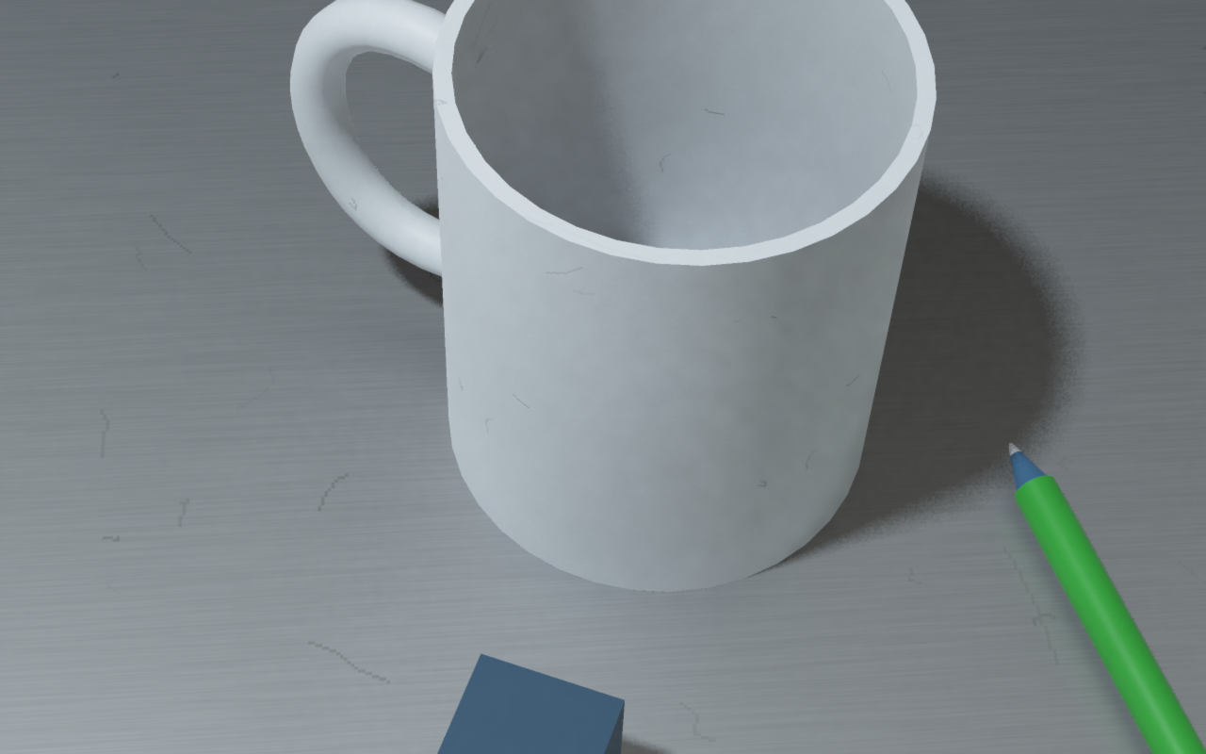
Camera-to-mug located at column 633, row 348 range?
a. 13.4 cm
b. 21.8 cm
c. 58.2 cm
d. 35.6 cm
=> d. 35.6 cm
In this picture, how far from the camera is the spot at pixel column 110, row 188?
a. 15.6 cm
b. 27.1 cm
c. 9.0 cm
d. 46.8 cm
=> d. 46.8 cm
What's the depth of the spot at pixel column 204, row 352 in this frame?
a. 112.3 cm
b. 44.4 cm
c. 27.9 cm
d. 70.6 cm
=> b. 44.4 cm
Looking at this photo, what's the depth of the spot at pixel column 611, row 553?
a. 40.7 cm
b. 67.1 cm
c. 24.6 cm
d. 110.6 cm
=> a. 40.7 cm
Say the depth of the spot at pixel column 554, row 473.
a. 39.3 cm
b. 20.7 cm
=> a. 39.3 cm
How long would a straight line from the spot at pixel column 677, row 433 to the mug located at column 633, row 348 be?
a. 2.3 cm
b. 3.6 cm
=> a. 2.3 cm
